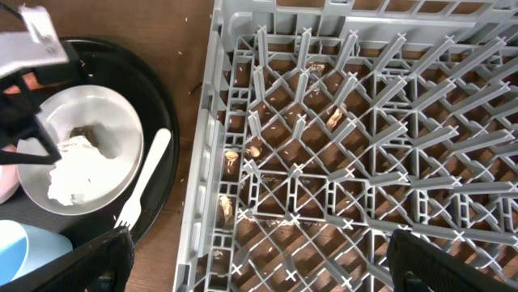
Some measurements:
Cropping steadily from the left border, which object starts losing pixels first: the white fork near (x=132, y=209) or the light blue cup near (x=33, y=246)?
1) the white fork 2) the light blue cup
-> 2) the light blue cup
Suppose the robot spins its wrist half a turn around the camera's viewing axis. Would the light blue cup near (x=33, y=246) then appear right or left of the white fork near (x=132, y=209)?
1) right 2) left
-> 1) right
